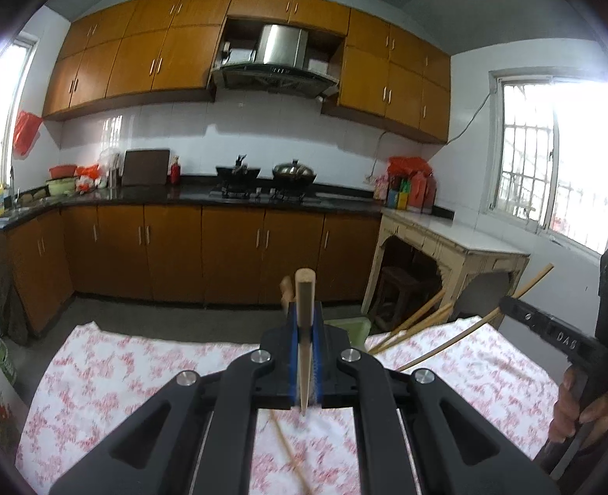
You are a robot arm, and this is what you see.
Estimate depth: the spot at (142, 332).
~1.17 m

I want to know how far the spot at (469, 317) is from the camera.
~1.43 m

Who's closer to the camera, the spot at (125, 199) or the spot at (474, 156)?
The spot at (125, 199)

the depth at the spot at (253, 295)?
~1.60 m

